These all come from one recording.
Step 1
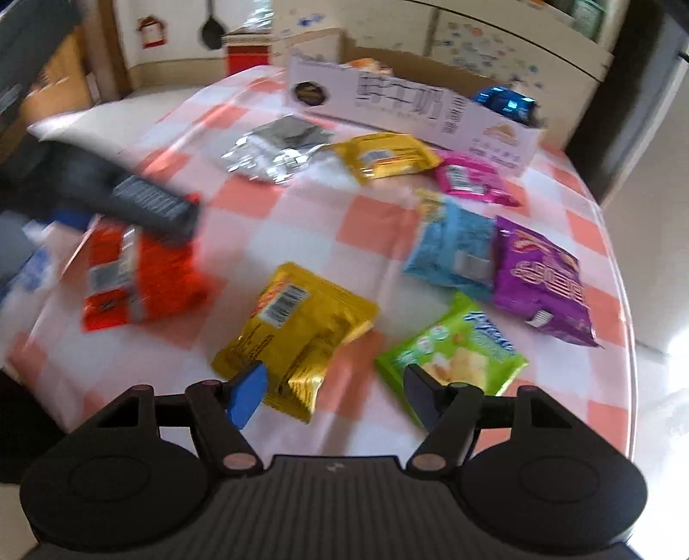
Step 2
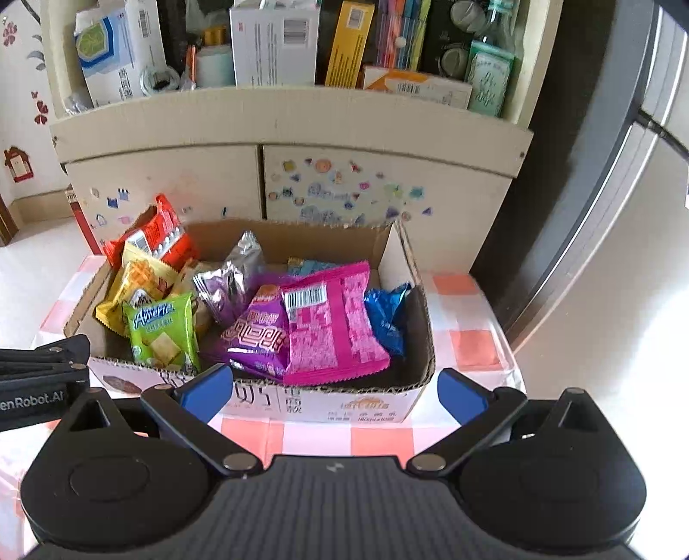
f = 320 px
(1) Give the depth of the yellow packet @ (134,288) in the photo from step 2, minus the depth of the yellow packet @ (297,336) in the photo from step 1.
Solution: 3.6 in
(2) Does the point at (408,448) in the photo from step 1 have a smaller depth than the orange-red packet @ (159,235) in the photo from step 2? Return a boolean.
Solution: True
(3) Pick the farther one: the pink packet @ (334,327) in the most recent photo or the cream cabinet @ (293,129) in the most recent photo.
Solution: The cream cabinet
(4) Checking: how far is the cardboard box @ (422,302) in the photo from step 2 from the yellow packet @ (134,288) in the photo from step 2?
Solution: Roughly 9.9 in
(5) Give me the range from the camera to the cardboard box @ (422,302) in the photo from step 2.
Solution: Roughly 9.7 in
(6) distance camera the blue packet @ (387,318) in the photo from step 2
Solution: Roughly 9.5 in
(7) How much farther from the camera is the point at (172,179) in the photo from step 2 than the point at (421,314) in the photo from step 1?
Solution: 3.9 in
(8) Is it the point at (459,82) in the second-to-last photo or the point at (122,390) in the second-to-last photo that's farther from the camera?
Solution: The point at (459,82) in the second-to-last photo
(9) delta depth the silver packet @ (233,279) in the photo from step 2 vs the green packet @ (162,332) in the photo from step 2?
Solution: Roughly 1.6 in
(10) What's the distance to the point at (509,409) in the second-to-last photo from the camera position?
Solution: Roughly 3.1 in
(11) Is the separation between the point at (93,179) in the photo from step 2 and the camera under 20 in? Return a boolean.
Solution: True
